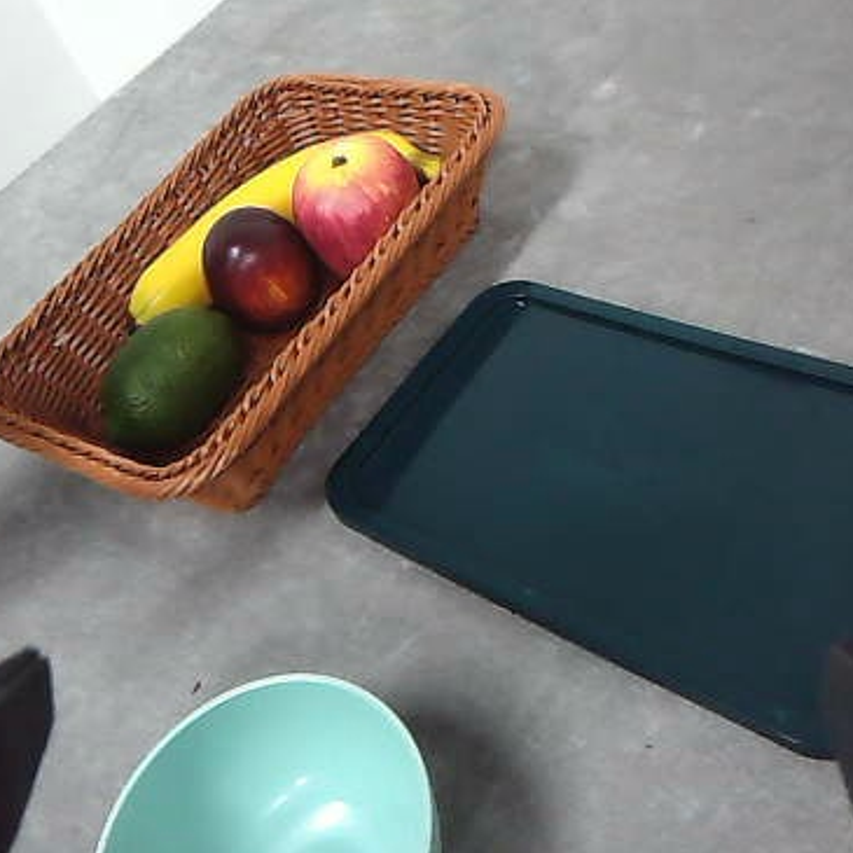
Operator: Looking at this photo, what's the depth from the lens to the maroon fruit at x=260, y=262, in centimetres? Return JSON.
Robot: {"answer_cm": 54.3}
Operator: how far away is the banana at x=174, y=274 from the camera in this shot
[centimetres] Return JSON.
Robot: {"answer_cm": 57.8}
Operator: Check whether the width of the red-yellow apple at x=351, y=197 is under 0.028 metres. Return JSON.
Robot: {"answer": false}
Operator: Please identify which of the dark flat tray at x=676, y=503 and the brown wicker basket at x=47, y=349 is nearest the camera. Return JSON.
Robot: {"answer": "dark flat tray"}
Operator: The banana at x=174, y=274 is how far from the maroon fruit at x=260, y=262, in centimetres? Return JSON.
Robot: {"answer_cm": 6.4}
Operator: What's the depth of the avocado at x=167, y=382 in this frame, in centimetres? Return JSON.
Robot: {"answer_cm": 51.4}
